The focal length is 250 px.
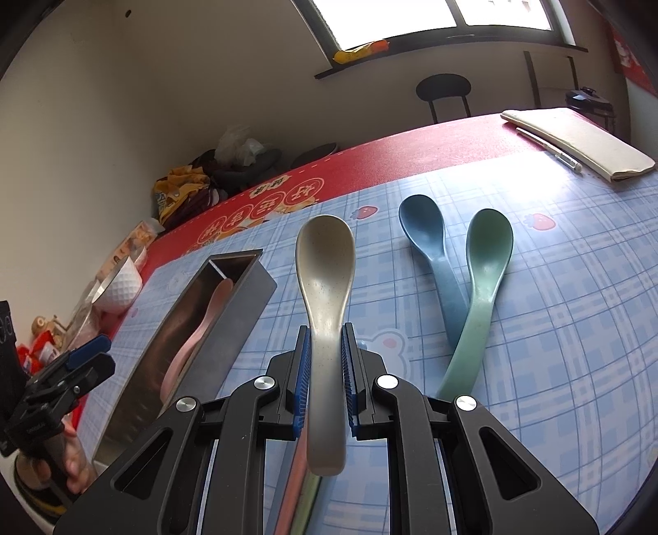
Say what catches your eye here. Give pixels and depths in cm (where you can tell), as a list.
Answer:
- checked cloth (555, 309)
- folded cloth (576, 144)
- beige spoon (325, 280): 14.2 cm
- green spoon (485, 264): 14.3 cm
- blue spoon (428, 239): 18.5 cm

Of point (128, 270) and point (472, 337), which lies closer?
point (472, 337)

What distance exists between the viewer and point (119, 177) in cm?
74.7

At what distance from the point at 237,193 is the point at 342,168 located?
2.437ft

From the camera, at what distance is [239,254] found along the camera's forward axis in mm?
240

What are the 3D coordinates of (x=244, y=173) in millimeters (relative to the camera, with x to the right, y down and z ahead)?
(-329, -418, 961)

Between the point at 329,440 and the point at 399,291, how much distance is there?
12.0 cm

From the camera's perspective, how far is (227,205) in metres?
0.549

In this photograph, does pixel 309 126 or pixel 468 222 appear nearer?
pixel 468 222

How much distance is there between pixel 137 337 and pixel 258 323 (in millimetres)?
270

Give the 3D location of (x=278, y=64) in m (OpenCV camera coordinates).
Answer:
(-0.208, -0.951, 0.850)

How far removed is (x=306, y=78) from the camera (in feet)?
2.925

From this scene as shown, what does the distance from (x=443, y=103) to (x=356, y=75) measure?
1.317ft

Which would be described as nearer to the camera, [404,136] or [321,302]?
[321,302]

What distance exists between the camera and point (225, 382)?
185mm

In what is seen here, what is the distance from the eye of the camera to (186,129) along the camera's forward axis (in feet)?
3.573

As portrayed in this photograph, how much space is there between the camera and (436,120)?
2.888 ft

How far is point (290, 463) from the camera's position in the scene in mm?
119
